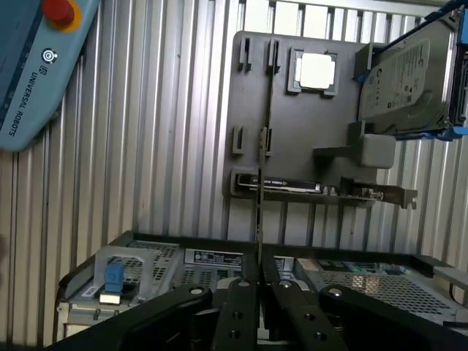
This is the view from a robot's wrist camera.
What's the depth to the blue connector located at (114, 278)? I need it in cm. approximately 22.4 cm
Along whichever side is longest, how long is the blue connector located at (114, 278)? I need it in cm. approximately 2.3 cm
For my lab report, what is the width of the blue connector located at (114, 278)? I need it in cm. approximately 1.4 cm
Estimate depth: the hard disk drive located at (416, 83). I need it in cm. approximately 27.2 cm
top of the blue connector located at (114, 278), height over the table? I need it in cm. approximately 16.3 cm
